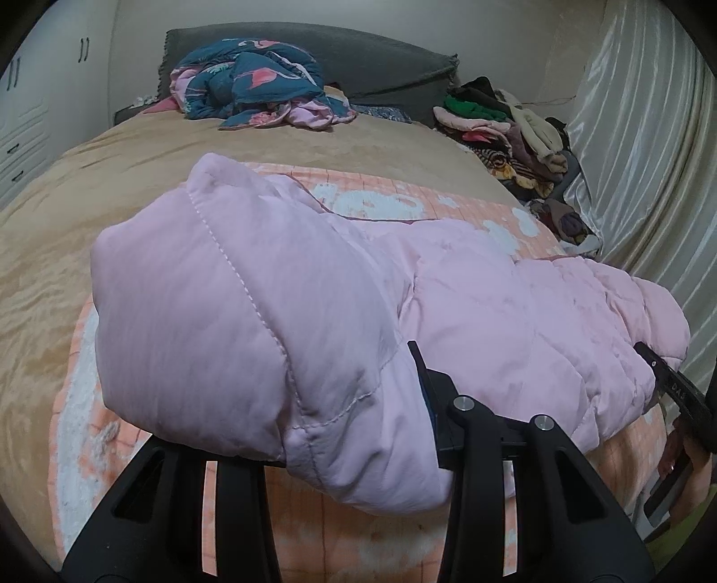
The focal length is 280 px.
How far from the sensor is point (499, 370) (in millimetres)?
111

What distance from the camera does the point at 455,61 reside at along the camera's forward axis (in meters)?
1.473

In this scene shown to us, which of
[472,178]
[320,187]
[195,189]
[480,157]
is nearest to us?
[195,189]

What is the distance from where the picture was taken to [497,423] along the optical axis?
0.066 meters

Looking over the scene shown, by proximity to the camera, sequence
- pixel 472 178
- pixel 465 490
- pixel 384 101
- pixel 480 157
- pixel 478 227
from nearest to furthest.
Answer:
pixel 465 490 < pixel 478 227 < pixel 472 178 < pixel 480 157 < pixel 384 101

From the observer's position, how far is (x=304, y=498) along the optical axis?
6.22 inches

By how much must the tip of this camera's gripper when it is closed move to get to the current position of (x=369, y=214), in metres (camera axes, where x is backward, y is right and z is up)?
(-0.372, 0.021, 0.168)

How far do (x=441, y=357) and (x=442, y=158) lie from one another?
3.639 feet

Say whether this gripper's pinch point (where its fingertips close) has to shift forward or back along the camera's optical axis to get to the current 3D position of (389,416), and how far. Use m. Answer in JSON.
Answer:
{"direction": "back", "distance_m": 0.058}

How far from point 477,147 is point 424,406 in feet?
5.752

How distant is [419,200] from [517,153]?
1366 millimetres

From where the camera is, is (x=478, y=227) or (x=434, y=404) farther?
(x=478, y=227)

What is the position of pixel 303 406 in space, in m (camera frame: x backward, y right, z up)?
(-0.062, -0.014, -0.030)

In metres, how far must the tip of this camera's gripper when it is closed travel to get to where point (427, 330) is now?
0.036

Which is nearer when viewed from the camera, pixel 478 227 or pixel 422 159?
pixel 478 227

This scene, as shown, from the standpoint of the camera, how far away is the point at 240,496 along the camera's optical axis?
0.145 feet

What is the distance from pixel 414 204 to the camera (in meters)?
0.586

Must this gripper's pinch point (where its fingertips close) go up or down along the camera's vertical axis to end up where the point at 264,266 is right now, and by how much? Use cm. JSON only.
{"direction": "up", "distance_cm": 4.0}

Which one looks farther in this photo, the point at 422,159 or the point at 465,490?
the point at 422,159

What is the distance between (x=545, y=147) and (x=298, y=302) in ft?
6.294

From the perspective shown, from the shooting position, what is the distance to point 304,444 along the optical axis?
0.203 ft

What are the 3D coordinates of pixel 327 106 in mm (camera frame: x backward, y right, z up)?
(-899, -119, 691)

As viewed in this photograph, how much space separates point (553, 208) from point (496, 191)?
887mm

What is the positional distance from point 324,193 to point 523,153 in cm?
157.4

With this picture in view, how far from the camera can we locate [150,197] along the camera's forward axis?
41.1 centimetres

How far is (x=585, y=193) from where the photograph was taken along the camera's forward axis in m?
1.361

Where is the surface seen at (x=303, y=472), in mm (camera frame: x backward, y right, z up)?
(-64, -16, -53)
